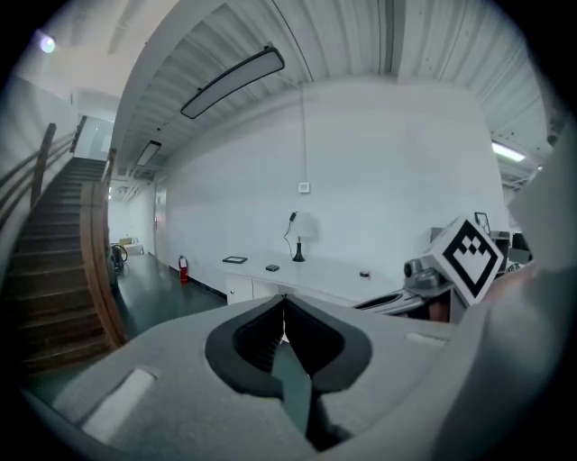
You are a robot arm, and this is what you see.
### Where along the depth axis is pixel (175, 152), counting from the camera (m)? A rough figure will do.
2.27

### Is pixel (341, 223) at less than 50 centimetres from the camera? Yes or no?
no

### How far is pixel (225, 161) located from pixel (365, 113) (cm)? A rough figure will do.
163

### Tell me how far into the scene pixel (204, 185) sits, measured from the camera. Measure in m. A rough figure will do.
1.75

